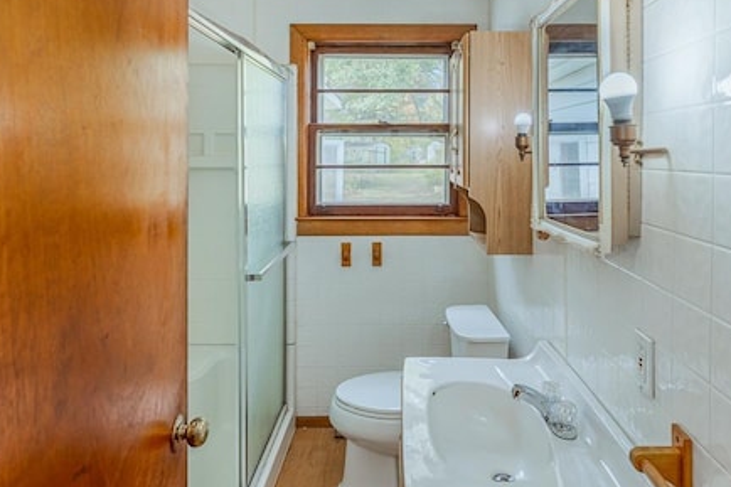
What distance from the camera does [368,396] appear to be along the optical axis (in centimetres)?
266

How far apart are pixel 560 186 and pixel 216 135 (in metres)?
1.48

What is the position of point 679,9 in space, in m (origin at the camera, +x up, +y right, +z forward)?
(0.39, 0.53, 1.18)

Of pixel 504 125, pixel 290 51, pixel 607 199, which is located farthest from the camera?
pixel 290 51

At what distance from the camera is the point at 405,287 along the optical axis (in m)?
3.36

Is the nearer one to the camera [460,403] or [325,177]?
[460,403]

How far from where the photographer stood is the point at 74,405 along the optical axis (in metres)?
0.75

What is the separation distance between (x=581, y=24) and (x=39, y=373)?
136 centimetres

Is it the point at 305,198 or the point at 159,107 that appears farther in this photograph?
the point at 305,198

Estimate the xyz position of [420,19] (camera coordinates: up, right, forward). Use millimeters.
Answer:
(1044, 257, 3307)

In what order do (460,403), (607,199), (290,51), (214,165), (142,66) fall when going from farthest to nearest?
(290,51) > (214,165) > (460,403) > (607,199) > (142,66)

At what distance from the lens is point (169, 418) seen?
1068 mm

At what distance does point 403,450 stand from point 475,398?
421 mm

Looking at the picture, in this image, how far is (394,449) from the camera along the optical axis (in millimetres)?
2547

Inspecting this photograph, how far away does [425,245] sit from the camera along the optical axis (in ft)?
11.0

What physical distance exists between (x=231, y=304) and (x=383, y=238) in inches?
40.4

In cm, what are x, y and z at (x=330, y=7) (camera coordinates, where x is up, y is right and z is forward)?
(110, -16, 331)

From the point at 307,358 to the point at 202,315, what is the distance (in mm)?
831

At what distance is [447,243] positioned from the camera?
3349 mm

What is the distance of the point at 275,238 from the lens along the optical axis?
3.09m

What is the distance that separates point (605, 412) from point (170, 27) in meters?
1.20

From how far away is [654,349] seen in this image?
1.29m

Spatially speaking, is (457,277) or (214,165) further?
(457,277)
